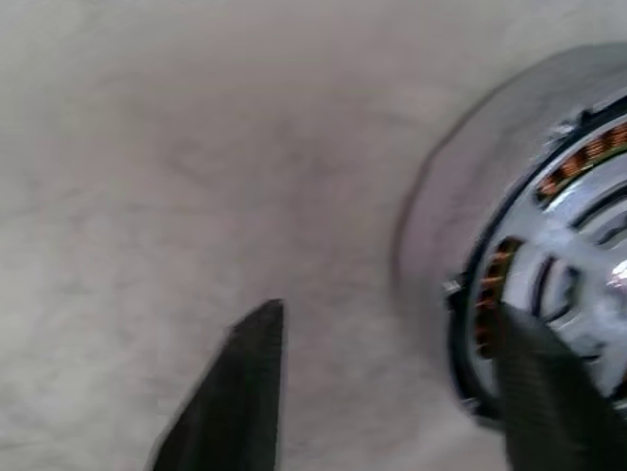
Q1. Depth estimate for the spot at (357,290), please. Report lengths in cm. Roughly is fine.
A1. 12

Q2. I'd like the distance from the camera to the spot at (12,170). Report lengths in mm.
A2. 98

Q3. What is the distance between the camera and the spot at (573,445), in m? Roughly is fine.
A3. 0.06

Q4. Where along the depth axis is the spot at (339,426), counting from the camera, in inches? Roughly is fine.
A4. 6

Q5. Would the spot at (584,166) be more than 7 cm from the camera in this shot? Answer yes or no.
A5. yes

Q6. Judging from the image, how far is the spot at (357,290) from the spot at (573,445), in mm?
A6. 66

